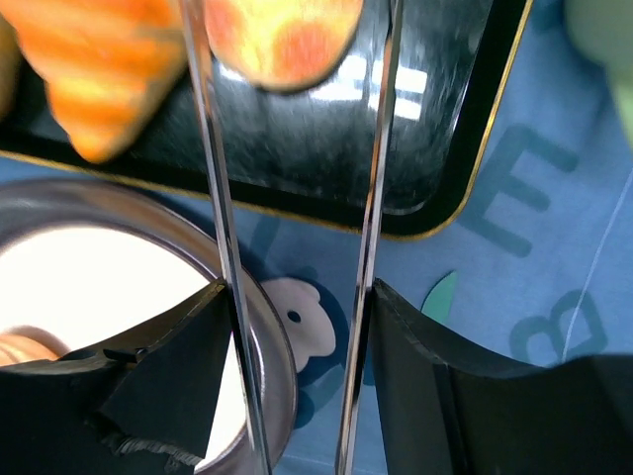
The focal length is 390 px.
What left-right shift would put the TCP in line with the black tray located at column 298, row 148? Give it in m. -> 0.004 to the left
How far is the black tray beyond where the jaws currently end, along the gripper axis? Give it in m. Number only. -> 0.079
The green mug or the bread located at column 284, row 44 — which is the hand nearer to? -> bread
